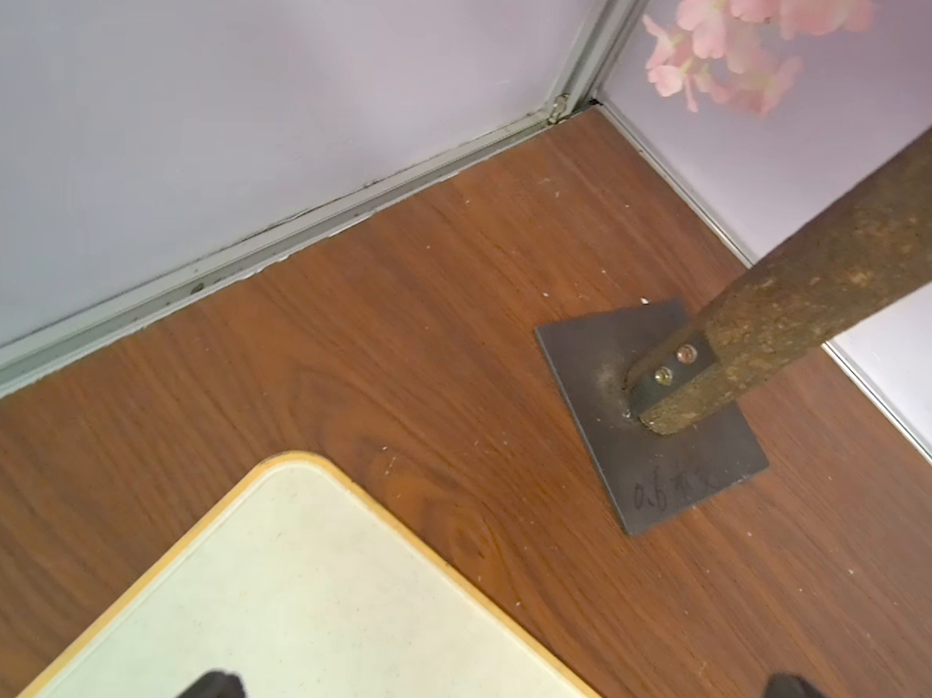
Q1. Is the dark square metal base plate at (664, 473) within a radius of 0.21 meters around the gripper fingertips?
A1. no

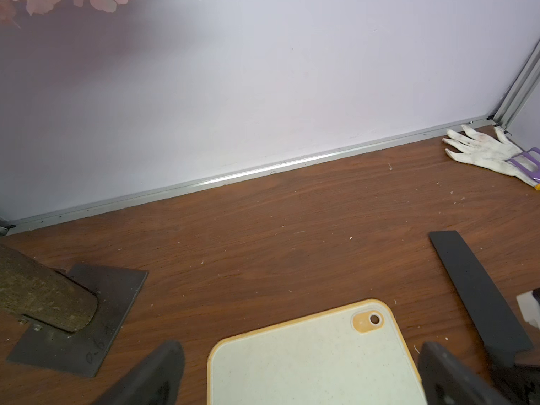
Q2. Is the dark square metal base plate at (49, 348) within a radius of 0.6 meters around the gripper fingertips?
A2. yes

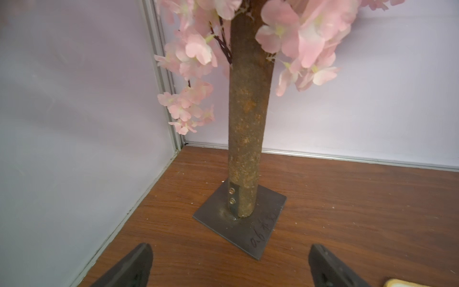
Q3. Is the dark square metal base plate at (247, 232) within a radius of 0.16 meters around the gripper fingertips?
A3. no

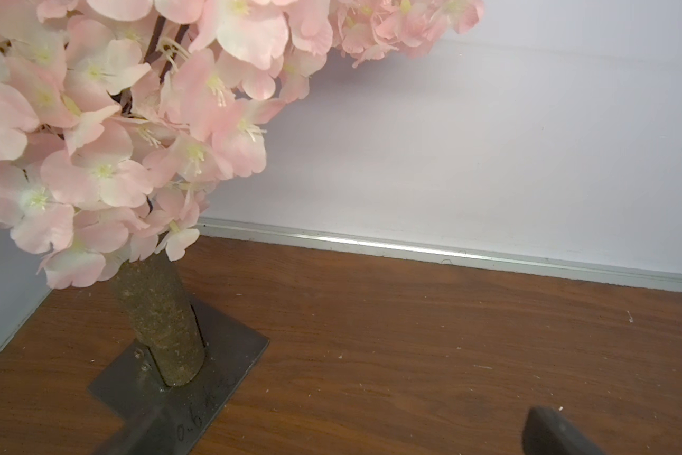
Q4. Is the dark square metal base plate at (130, 387) within a radius of 0.2 meters around the gripper fingertips?
A4. no

